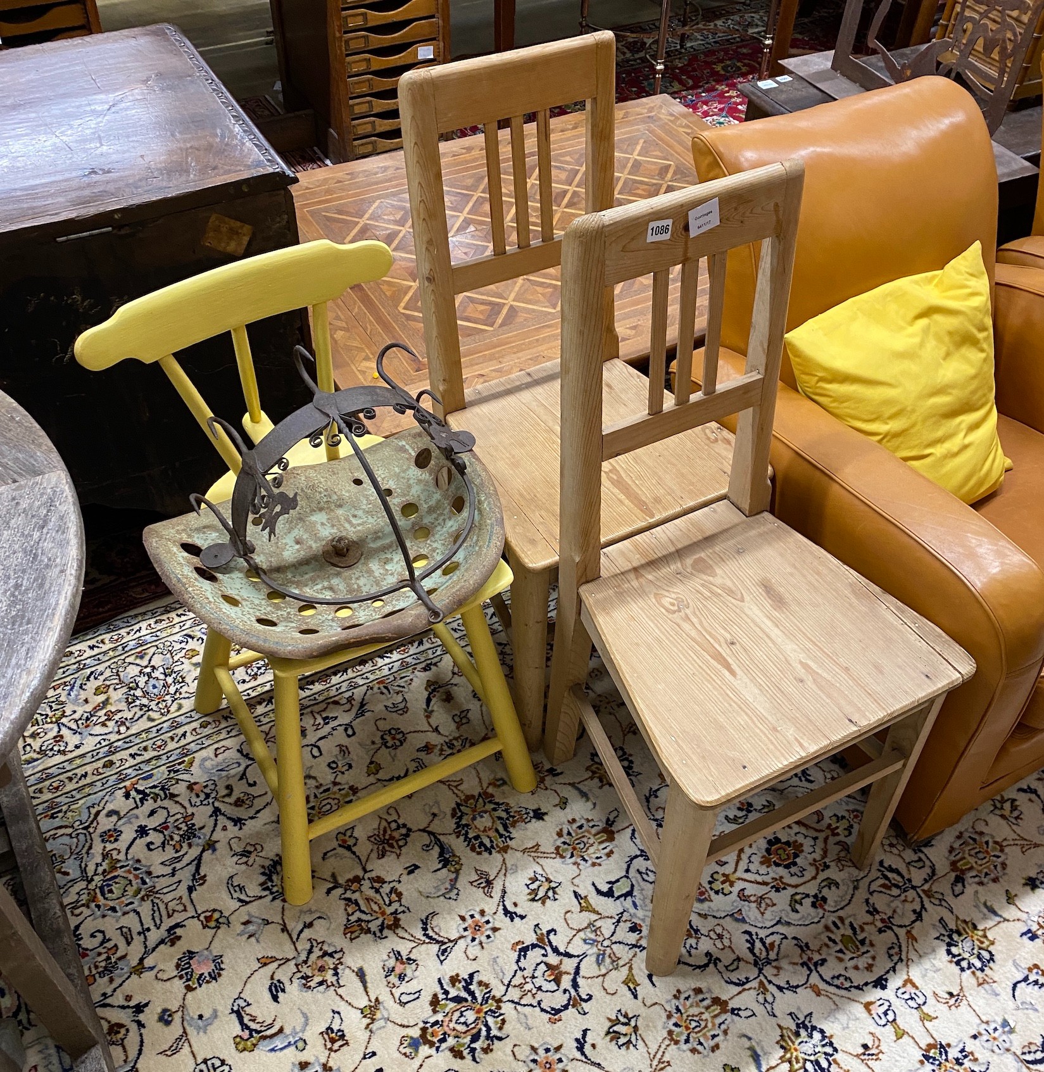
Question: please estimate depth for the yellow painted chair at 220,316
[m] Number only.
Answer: 1.89

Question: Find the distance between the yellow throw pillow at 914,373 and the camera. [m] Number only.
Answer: 2.05

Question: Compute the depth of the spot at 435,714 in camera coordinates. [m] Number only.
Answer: 2.30

